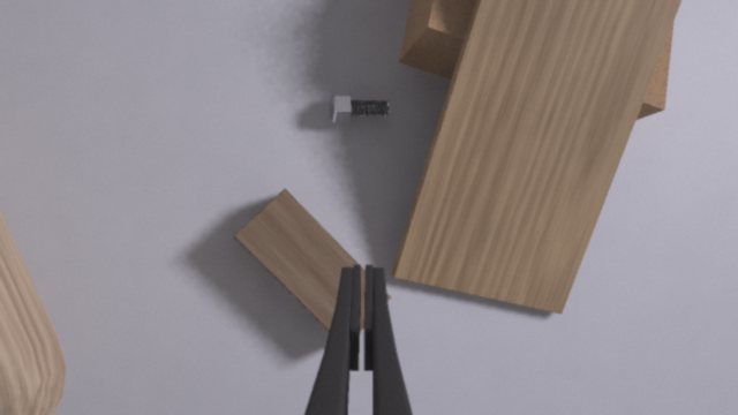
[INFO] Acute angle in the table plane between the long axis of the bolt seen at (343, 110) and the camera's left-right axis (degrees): 5 degrees
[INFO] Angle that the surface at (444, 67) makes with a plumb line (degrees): 0 degrees
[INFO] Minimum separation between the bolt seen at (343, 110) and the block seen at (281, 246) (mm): 41 mm
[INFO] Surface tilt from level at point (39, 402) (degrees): 90 degrees
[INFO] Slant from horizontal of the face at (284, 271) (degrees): 0 degrees
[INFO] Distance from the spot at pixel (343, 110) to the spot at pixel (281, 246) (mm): 68 mm
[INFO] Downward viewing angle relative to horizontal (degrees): 73 degrees
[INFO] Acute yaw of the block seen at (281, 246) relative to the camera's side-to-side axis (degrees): 45 degrees
